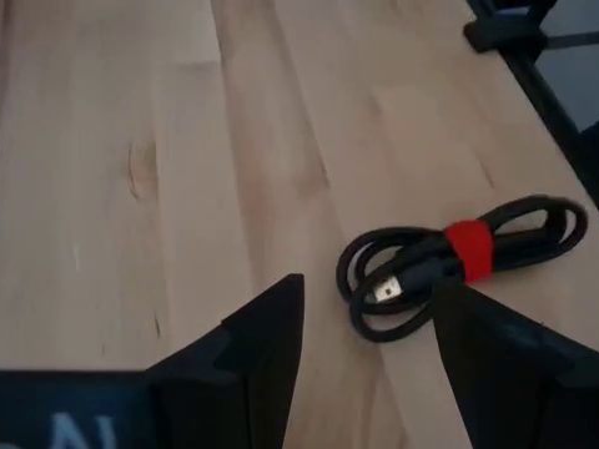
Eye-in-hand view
- What's the difference between how far the spot at (257,69) is and how far the spot at (417,342) is from the camera (centimeters)?
= 8.6
- What is the true 3D distance from the spot at (257,69) to the spot at (417,342) (centimeters)?
= 20.2
- the depth at the spot at (202,356) (centimeters)?
= 6.5
- Please tell me the depth of the spot at (285,188) as seen from the camera. (Unit: centimeters)
= 23.2
